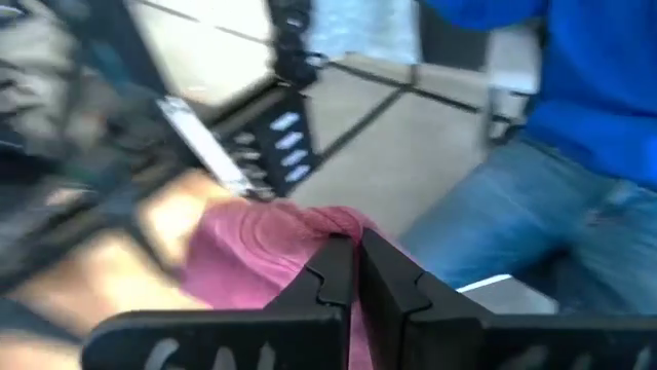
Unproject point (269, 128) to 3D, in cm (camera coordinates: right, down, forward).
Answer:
(-10.7, -10.2, 57.5)

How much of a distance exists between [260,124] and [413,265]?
0.515 metres

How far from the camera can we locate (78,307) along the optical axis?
1.169 ft

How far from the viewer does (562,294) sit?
0.577 metres

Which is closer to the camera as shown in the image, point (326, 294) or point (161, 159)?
point (326, 294)

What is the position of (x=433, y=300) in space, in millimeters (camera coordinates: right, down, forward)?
(19, 21, 62)

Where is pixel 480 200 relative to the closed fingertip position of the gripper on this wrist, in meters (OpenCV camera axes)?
(0.278, 0.006, 0.530)

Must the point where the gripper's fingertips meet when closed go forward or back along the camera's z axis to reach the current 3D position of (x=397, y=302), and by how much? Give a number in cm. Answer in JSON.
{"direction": "back", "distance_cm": 4.4}

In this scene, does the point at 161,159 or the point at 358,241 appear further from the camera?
the point at 161,159

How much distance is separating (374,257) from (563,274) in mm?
664

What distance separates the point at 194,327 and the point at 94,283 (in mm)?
437

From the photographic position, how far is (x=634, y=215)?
542mm

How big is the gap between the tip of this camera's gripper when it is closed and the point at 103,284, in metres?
0.388

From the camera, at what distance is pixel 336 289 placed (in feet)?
0.215

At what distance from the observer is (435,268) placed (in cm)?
58.5

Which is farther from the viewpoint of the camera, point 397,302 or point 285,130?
point 285,130

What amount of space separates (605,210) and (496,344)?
27.77 inches

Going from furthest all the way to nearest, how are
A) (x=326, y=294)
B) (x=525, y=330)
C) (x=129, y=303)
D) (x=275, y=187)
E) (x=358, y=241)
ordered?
(x=275, y=187) > (x=129, y=303) > (x=358, y=241) > (x=326, y=294) > (x=525, y=330)

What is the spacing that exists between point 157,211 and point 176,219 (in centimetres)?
3.5

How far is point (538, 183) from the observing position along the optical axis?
63.0 centimetres

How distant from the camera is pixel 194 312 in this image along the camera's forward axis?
0.035 metres

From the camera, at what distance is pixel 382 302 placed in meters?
0.075

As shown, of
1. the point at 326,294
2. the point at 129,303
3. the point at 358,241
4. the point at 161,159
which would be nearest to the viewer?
the point at 326,294

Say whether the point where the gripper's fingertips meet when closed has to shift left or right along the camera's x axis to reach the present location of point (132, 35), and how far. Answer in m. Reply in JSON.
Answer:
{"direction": "left", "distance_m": 0.224}

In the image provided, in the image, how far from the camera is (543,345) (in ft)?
0.119

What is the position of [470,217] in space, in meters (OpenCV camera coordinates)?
(0.261, 0.055, 0.621)

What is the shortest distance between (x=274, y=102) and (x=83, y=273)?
14.21 inches
